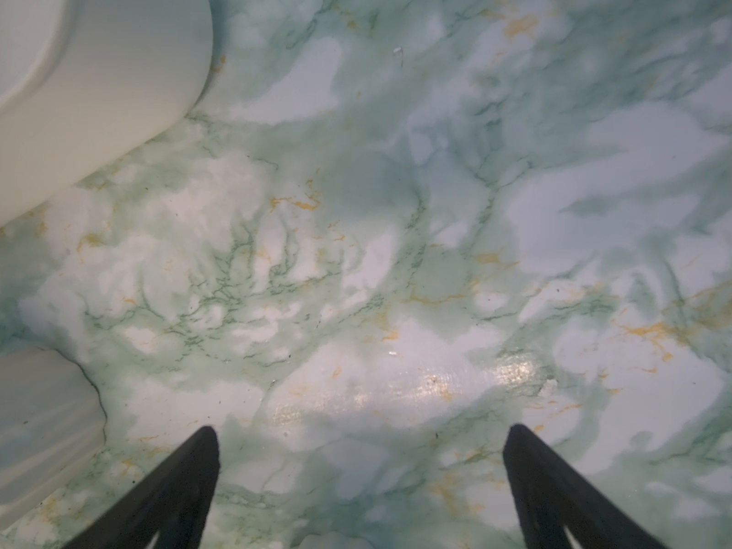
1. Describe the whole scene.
A green and white marbled surface with orange-brown veins fills most of the view, with a patch of glare near the lower middle. A smooth cream-white object sits in the top left corner and a ribbed whitish one at the lower left edge. Two dark gripper fingers reach in from the bottom.
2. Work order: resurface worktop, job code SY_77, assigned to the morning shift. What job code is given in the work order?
SY_77
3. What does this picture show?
It shows a mostly bare marbled surface with pale objects at its edges, seen from above between two dark gripper fingers.
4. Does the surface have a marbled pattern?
Yes, it does.
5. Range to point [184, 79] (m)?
roughly 0.136 m
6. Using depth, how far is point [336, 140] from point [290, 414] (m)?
roughly 0.150 m
